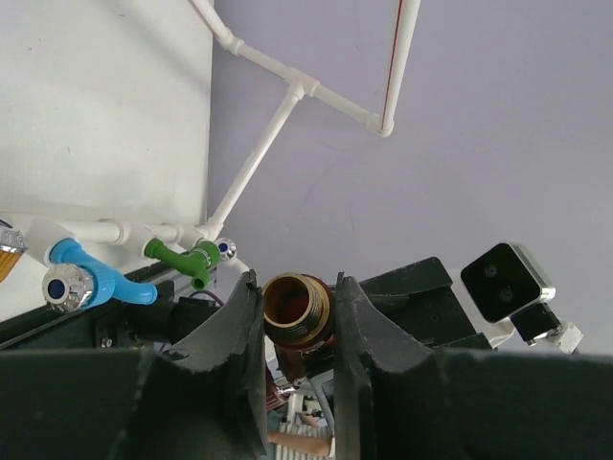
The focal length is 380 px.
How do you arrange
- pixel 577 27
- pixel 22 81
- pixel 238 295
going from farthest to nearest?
1. pixel 577 27
2. pixel 22 81
3. pixel 238 295

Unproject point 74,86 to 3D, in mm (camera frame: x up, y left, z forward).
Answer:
(166, 261, 414)

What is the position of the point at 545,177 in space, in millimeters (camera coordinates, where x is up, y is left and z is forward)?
(113, -461, 724)

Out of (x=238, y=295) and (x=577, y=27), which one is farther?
(x=577, y=27)

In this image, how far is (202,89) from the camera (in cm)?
72.6

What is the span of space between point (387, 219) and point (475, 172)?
7.71 inches

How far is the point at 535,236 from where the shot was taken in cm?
74.5

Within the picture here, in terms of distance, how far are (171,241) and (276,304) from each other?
20.57 inches

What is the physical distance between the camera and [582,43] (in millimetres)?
675

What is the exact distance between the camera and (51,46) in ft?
1.244

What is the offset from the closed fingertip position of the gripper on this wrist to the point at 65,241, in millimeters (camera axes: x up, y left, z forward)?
(13, 223, 195)

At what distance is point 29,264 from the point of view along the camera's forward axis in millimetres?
378

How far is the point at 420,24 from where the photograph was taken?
0.710 m

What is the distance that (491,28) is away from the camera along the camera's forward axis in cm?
69.3

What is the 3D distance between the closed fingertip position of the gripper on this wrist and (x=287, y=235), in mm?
682

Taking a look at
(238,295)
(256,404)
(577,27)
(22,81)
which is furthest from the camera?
(577,27)

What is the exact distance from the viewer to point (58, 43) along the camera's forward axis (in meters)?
0.388

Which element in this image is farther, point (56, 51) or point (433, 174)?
point (433, 174)

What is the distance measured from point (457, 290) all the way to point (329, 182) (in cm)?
57.3

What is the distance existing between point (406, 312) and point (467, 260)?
0.608 meters

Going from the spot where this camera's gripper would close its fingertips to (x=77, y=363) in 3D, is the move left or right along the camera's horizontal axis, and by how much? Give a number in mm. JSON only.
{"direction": "left", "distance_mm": 19}

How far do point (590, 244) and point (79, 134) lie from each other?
884 millimetres

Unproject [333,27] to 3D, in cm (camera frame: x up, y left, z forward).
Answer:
(41.5, -5.0, 74.2)

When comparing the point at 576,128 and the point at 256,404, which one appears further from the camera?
the point at 576,128

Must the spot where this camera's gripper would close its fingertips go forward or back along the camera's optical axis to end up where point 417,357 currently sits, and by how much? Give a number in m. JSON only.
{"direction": "back", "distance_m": 0.082}

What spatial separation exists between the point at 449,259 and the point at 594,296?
29.3cm

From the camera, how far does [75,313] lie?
1.446 feet
